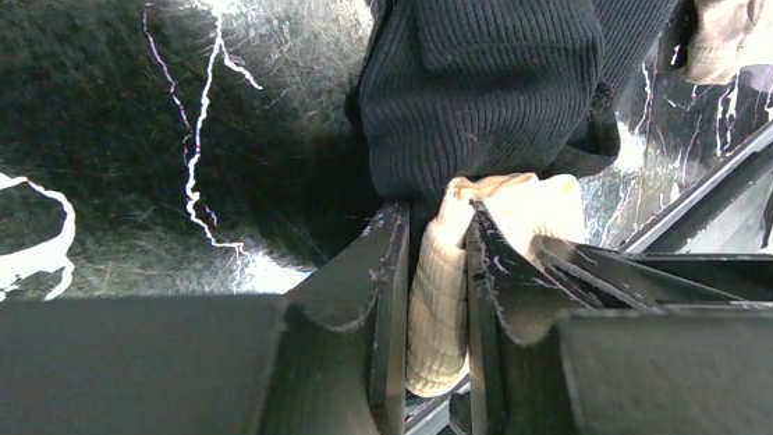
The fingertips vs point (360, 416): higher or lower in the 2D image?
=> higher
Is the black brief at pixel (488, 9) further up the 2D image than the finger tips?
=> yes
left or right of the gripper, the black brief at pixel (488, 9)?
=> right
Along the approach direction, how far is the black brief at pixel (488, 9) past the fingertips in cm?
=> 1.6 cm
